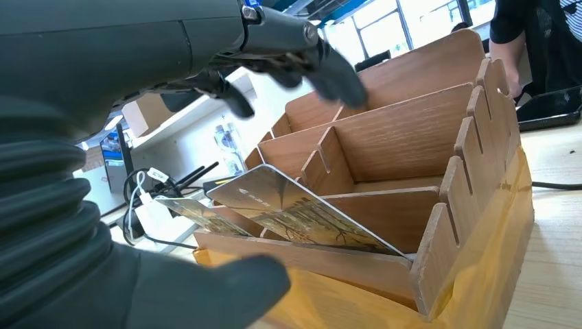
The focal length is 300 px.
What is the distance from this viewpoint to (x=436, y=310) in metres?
0.098

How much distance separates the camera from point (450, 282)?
10.5 cm

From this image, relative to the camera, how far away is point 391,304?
107mm

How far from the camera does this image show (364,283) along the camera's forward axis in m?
0.116
